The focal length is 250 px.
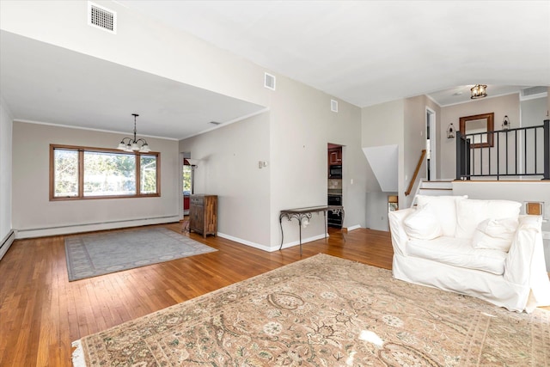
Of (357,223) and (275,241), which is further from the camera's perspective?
(357,223)

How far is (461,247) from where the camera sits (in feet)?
9.05

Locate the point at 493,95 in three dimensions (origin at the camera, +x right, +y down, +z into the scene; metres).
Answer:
(5.93, -2.38, 6.67)

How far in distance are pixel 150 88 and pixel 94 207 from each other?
4391 millimetres

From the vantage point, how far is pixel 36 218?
554 cm

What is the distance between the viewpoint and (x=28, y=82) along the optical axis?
3287mm

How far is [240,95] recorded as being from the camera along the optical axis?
395 cm

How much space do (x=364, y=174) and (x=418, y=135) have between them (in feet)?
5.27

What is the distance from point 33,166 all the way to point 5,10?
15.2 feet

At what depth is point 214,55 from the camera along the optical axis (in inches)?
142

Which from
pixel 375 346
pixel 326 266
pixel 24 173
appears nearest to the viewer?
pixel 375 346

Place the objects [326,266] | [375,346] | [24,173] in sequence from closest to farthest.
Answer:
[375,346] → [326,266] → [24,173]

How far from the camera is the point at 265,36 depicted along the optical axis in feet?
10.9

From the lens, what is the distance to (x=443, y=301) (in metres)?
2.52

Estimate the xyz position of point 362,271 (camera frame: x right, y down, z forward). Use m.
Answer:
(1.20, 1.21, 3.39)

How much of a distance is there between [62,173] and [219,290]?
5655mm

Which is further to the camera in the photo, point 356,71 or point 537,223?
point 356,71

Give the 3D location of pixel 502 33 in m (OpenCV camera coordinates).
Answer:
(2.78, -1.83, 3.01)

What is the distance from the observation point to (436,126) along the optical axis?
7.36 metres

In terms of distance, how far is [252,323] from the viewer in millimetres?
2119

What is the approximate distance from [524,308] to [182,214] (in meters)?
7.74

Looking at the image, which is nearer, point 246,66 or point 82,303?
point 82,303

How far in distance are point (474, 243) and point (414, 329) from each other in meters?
1.42
